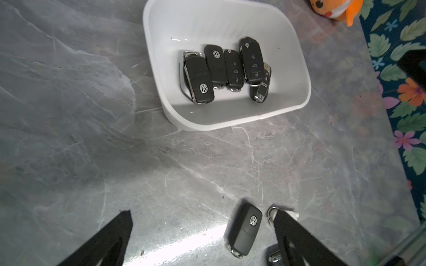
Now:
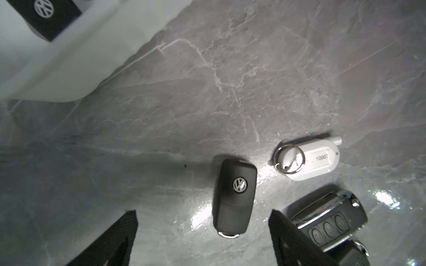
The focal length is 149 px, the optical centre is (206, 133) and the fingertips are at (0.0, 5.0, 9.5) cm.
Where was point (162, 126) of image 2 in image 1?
[219, 167]
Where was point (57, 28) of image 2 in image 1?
[204, 98]
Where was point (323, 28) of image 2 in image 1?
[298, 156]
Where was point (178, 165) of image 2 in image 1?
[219, 194]
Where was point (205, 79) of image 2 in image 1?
[247, 153]
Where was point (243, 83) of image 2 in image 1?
[263, 164]
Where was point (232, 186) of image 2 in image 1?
[249, 220]
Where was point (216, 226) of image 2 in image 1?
[232, 244]
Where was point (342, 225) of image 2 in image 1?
out of view
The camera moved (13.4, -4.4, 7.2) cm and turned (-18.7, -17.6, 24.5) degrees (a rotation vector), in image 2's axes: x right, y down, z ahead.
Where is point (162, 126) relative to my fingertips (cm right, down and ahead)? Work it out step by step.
Same point in image 1: (219, 167)
Lens distortion: small
With the camera's turn undone = (219, 167) rotated by (18.7, 17.6, -24.5) degrees = (270, 100)
Parallax in x = 270 - 162 = 108 px
Pixels from centre = 270 - 206 = 64 px
Depth = (focal length * move right - pixels from centre * move ahead) / parallax = (149 * 13.4 - 64 * 7.2) / 108 = (1996.6 - 460.8) / 108 = 1535.8 / 108 = 14.2 cm
Right of the camera = (x - centre x) * depth / focal length = (162 - 206) * 14.2 / 149 = -4.2 cm
Down from the camera = (y - centre y) * depth / focal length = (126 - 133) * 14.2 / 149 = -0.7 cm
Offset = (right, down, depth) - fingertips = (-4.2, -0.7, 14.2) - (0.0, 5.0, 9.5) = (-4.2, -5.7, 4.7) cm
If I closed now, would that point be between the fingertips? no
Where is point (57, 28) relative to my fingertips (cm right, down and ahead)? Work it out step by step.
Same point in image 1: (204, 98)
Lens distortion: small
With the camera's turn undone = (204, 98) rotated by (18.7, 17.6, -24.5) degrees = (224, 34)
Parallax in x = 224 - 57 = 167 px
Pixels from centre = 224 - 206 = 18 px
Depth = (focal length * move right - pixels from centre * move ahead) / parallax = (149 * 13.4 - 18 * 7.2) / 167 = (1996.6 - 129.6) / 167 = 1867 / 167 = 11.2 cm
Right of the camera: about -11.3 cm
Down from the camera: about -7.5 cm
Offset = (right, down, depth) - fingertips = (-11.3, -7.5, 11.2) - (0.0, 5.0, 9.5) = (-11.3, -12.5, 1.7) cm
If I closed now, would that point be between the fingertips? no
